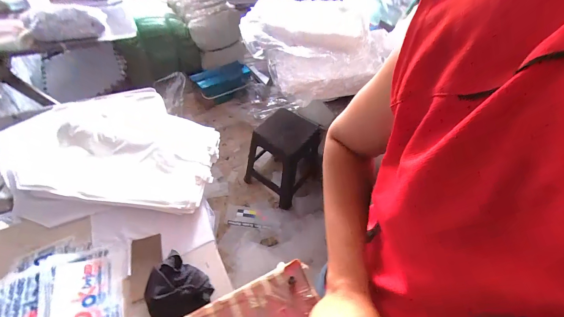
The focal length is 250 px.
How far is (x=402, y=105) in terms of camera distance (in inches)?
9.36

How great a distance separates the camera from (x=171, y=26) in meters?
2.00

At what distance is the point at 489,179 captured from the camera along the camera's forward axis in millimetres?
172

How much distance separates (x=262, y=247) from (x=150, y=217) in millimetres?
868

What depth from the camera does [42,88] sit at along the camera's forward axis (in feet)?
6.07

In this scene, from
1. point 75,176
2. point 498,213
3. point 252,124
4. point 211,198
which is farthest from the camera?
point 252,124

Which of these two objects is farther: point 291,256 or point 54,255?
point 291,256

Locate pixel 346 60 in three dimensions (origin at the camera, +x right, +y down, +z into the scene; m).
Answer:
(0.249, -0.381, 0.984)

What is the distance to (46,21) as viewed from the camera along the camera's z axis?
41.26 inches

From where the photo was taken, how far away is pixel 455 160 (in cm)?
18.7

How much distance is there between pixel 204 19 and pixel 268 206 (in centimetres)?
143.3

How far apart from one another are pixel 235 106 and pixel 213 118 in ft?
0.68

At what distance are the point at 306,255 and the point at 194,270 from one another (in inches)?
36.79

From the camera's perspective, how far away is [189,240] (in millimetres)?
639

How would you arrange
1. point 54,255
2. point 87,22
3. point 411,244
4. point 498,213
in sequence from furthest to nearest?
1. point 87,22
2. point 54,255
3. point 411,244
4. point 498,213

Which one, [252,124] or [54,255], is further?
[252,124]

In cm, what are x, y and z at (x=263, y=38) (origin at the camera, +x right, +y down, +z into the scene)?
(-6.8, -45.5, 96.3)

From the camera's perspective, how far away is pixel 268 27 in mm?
1056

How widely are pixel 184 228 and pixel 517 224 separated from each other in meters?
0.66

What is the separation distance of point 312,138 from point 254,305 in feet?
3.44

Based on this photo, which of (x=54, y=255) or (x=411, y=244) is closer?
(x=411, y=244)

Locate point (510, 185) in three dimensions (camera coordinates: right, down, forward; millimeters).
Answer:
(146, 17, 163)

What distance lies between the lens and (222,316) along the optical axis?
40.1cm
